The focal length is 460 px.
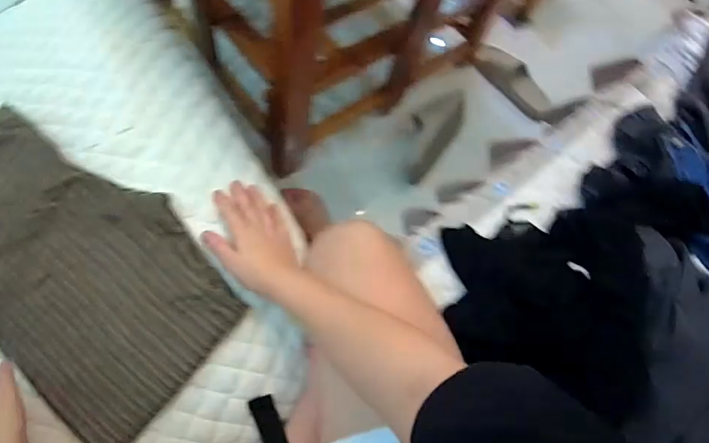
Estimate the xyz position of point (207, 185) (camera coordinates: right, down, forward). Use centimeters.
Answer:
(-18.7, -4.6, 56.1)

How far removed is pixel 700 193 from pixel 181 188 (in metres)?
0.79

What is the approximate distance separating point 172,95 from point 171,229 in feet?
0.69

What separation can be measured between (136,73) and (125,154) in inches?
5.43

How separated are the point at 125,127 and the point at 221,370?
13.44 inches

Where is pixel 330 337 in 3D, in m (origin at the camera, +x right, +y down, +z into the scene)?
(-0.023, 0.116, 0.450)

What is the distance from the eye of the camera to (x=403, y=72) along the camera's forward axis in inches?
38.29

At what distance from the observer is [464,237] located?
0.61 meters

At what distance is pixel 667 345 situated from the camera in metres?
0.45

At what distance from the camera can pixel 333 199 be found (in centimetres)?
106.2

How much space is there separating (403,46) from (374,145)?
253mm

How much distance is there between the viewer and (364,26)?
120.4 cm

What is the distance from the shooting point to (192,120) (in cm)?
58.6

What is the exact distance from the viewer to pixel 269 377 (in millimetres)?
512

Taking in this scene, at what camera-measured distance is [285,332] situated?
529 mm

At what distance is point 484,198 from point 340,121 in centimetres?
43.9

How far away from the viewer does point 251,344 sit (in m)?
0.51

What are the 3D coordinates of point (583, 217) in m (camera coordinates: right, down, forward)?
(0.325, -0.007, 0.590)
